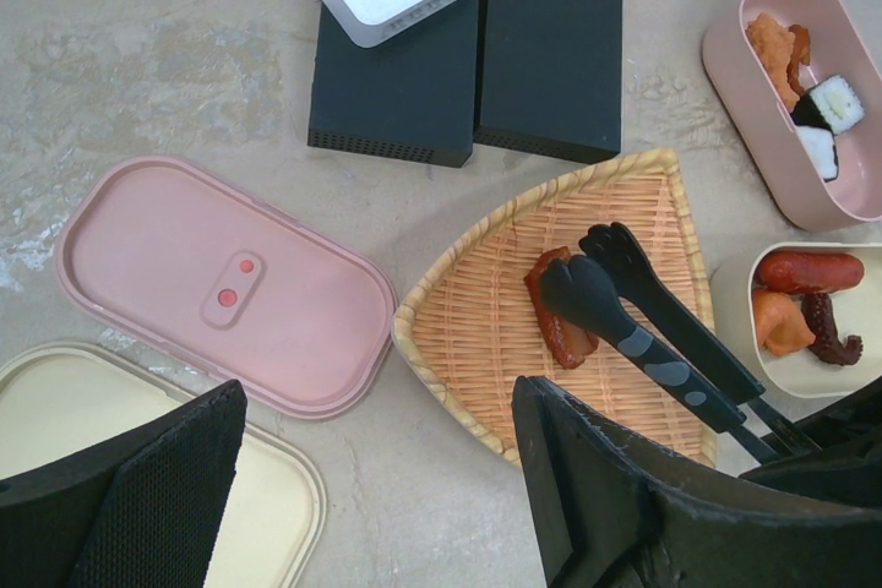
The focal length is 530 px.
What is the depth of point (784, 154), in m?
0.37
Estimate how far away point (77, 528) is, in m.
0.07
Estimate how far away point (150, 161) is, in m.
0.30
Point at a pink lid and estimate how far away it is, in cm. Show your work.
Pixel: (192, 266)
Opposite edges: (77, 208), (379, 360)
Size in pixels = sqrt((379 - 77)**2 + (360 - 208)**2) = 338 px
Real size ~ 18.7 cm
Depth = focal length * real size / size in pixels = 530 * 18.7 / 338 = 29.3 cm
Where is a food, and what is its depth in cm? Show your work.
Pixel: (791, 272)
Opposite edges: (809, 292), (811, 252)
Size in pixels = sqrt((811 - 809)**2 + (292 - 252)**2) = 40 px
Real size ~ 2.8 cm
Depth = focal length * real size / size in pixels = 530 * 2.8 / 40 = 37.1 cm
